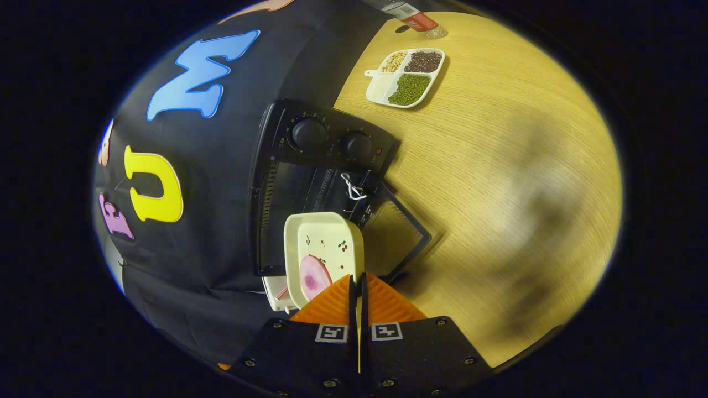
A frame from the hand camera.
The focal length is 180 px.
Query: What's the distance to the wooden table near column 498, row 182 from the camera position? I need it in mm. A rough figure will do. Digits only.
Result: 132
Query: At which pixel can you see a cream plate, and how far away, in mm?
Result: column 325, row 243, 180mm
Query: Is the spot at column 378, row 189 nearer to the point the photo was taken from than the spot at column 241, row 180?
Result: yes
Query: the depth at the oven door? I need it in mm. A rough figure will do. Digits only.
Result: 191
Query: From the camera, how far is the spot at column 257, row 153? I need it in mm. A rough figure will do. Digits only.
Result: 161
